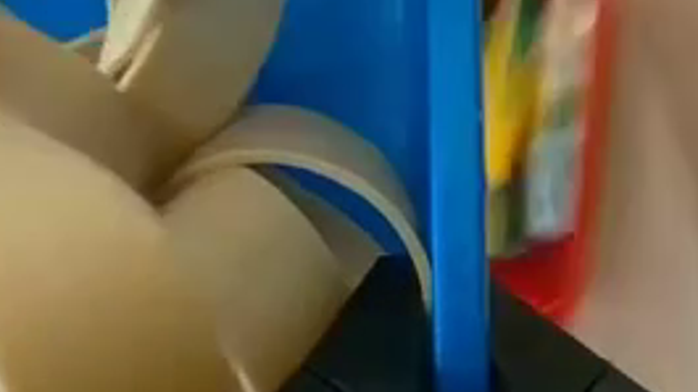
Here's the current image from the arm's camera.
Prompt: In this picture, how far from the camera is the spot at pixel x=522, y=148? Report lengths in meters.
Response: ~0.300 m

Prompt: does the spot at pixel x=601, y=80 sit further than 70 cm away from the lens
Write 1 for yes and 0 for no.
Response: 0

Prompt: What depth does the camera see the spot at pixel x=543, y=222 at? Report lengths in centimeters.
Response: ~29.4 cm

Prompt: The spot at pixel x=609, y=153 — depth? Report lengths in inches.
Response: ~12.7 in

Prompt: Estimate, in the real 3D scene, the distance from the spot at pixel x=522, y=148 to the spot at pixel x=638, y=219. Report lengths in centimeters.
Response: ~5.4 cm

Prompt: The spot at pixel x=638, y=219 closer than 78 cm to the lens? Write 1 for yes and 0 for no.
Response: 1

